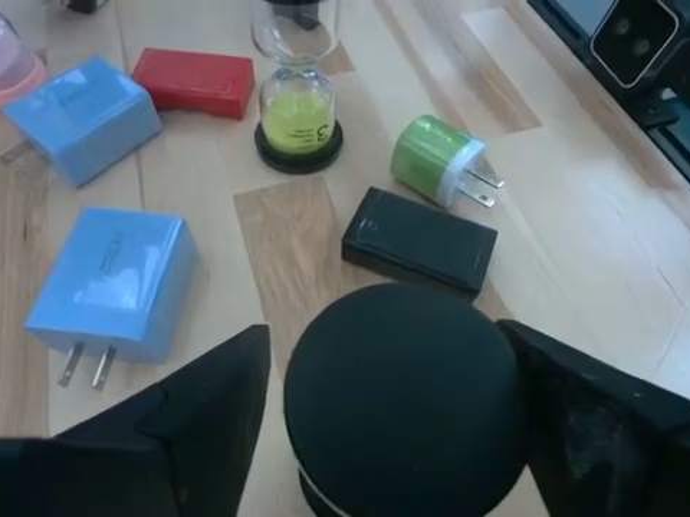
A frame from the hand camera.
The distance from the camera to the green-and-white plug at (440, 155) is 20.9 centimetres.
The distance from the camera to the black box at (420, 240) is 20.1 centimetres.
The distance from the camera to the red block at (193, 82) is 24.9 centimetres.
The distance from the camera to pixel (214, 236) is 21.8 centimetres.
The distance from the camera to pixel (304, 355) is 8.7 centimetres.
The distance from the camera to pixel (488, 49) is 29.7 centimetres.
